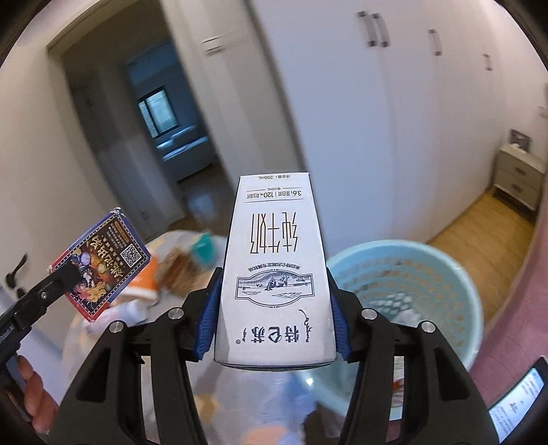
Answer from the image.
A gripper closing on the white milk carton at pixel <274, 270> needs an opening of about 5.2 cm.
